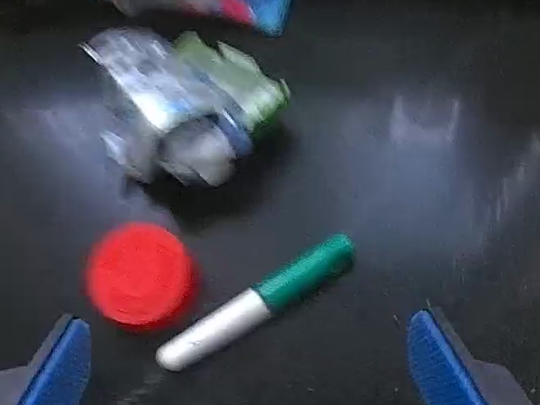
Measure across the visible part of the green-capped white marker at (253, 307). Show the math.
True size ≈ 10.3 cm
Endpoints: (162, 366), (352, 244)
Size in pixels = √((352 − 162)² + (366 − 244)²) = 226 px
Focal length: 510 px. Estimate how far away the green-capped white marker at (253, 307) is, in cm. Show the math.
Depth = focal length × true size / size in pixels = 510 × 10.3 / 226 = 23.2 cm
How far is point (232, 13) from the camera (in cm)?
30.9
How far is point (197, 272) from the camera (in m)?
0.245
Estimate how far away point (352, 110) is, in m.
0.273
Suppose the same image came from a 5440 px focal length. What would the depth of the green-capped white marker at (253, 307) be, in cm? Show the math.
Depth = focal length × true size / size in pixels = 5440 × 10.3 / 226 = 247.9 cm
